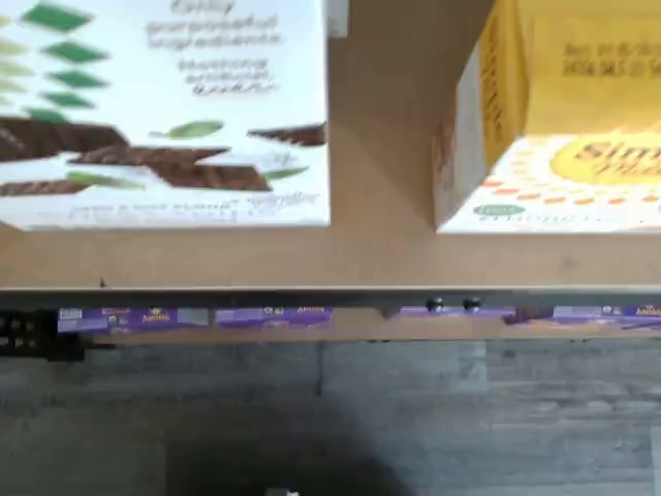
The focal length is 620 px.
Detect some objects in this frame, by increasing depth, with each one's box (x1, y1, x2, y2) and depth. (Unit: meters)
white chocolate box: [0, 0, 329, 230], 0.154 m
yellow and white box: [435, 0, 661, 234], 0.162 m
purple box: [58, 308, 210, 335], 0.738 m
purple box: [215, 307, 333, 329], 0.740 m

